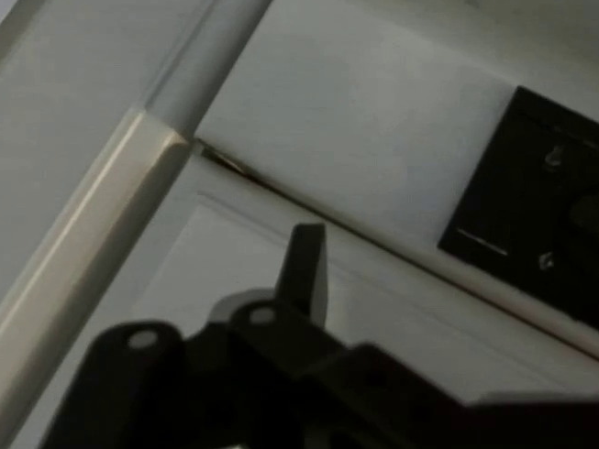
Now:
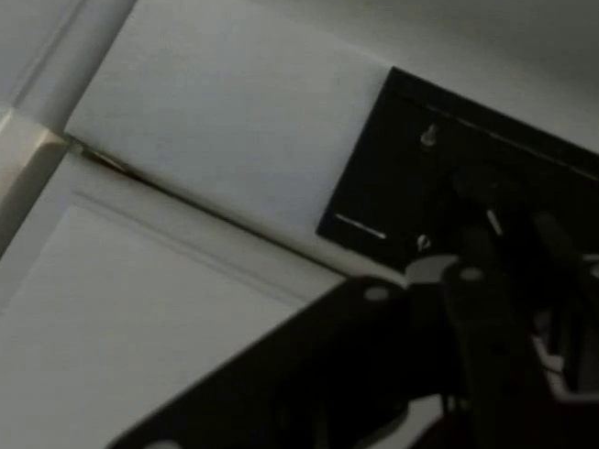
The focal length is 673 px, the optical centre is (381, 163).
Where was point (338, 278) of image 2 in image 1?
[456, 291]
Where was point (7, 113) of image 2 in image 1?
[139, 113]
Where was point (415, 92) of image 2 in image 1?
[542, 112]
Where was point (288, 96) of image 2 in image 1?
[412, 110]
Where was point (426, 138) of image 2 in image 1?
[550, 159]
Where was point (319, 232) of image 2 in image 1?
[440, 246]
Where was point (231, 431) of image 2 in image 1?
on the gripper
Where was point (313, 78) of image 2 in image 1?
[438, 93]
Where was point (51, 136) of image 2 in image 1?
[177, 138]
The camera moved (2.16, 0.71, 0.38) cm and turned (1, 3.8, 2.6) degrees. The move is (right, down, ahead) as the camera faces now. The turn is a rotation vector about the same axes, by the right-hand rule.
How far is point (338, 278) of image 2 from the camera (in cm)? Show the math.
Same point in image 1: (456, 291)
Lens distortion: small
Corrected for the turn = (456, 291) rotated by (-1, -3.8, -2.6) degrees = (417, 300)
Disparity in x = 417 - 338 = 79 px
Pixels from centre = 417 - 381 = 36 px
Depth = (focal length * move right - pixels from centre * move ahead) / disparity = (673 * 2.16 - 36 * 0.38) / 79 = (1453.68 - 13.68) / 79 = 1440 / 79 = 18.2 cm
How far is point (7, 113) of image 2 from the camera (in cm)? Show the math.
Same point in image 1: (139, 113)
Lens distortion: small
Corrected for the turn = (139, 113) rotated by (-1, -3.8, -2.6) degrees = (86, 136)
Disparity in x = 86 - 7 = 79 px
Pixels from centre = 86 - 381 = -295 px
Depth = (focal length * move right - pixels from centre * move ahead) / disparity = (673 * 2.16 - (-295) * 0.38) / 79 = (1453.68 - (-112.1)) / 79 = 1565.78 / 79 = 19.8 cm
